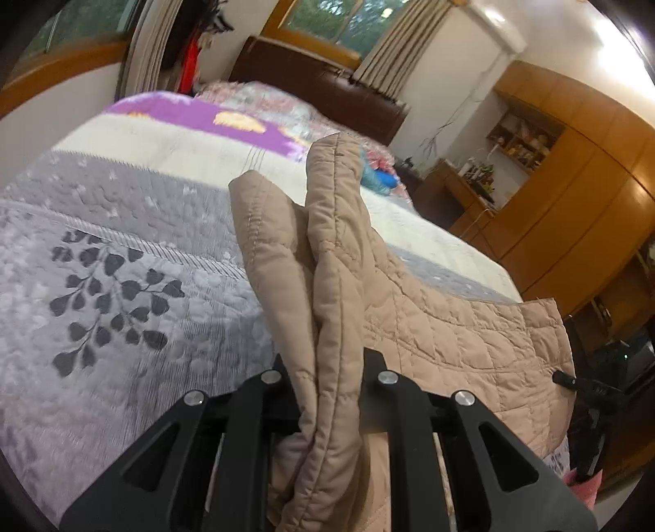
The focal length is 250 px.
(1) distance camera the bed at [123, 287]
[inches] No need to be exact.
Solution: approx. 8 in
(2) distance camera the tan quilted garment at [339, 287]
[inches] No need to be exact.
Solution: approx. 4 in
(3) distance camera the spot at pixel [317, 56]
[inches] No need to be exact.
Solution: approx. 70 in
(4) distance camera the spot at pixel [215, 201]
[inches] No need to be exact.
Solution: approx. 13 in
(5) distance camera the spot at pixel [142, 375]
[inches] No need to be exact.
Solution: approx. 6 in
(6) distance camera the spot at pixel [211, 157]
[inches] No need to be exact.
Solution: approx. 16 in
